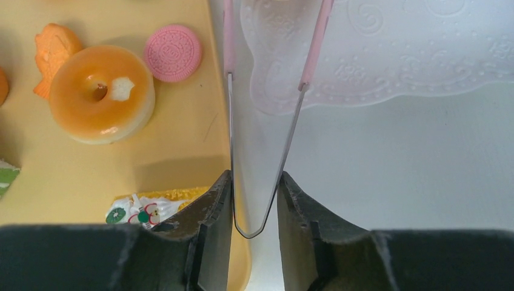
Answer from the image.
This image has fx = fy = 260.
Q: Which vertical edge of the frame is the closest one to the orange glazed donut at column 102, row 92, right or left?
A. right B. left
A: B
Q: Which has less clearance from the photo's top edge, the orange glazed donut or the pink round?
A. the pink round B. the orange glazed donut
A: A
Q: Is a leftward sweep from the image centre the one that risks meeting the yellow tray at column 76, row 175?
A. no B. yes
A: B
Q: If you stood in front of the camera looking at it, would the orange glazed donut be on your left?
A. yes B. no
A: B
